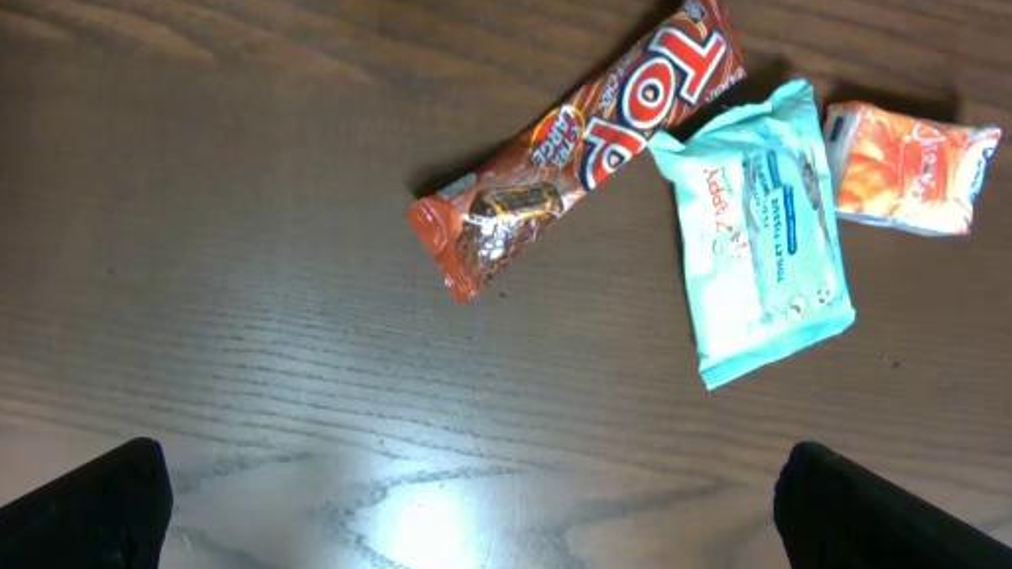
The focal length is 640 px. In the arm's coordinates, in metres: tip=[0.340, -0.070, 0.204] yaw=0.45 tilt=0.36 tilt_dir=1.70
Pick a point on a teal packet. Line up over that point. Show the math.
Teal packet: at (747, 172)
Spot straight below the gripper: (414, 271)
Error right in the picture ≈ 0.143 m
Error up in the picture ≈ 0.048 m
Picture right, in the arm's axes = (cos(yaw), sin(yaw)) = (cos(0.45), sin(0.45)) = (0.900, 0.435)
Picture up, in the arm's axes = (-sin(yaw), cos(yaw)) = (-0.435, 0.900)
Move = error right × picture right + error up × picture up = 0.143 × (0.900, 0.435) + 0.048 × (-0.435, 0.900) = (0.108, 0.105) m
Goal = tip + move = (0.340, -0.070) + (0.108, 0.105) = (0.448, 0.035) m
Distance to move = √(0.108² + 0.105²) = 0.151 m
Lined up to begin with (within 0.02 m)? 0.151 ≥ 0.02, so no
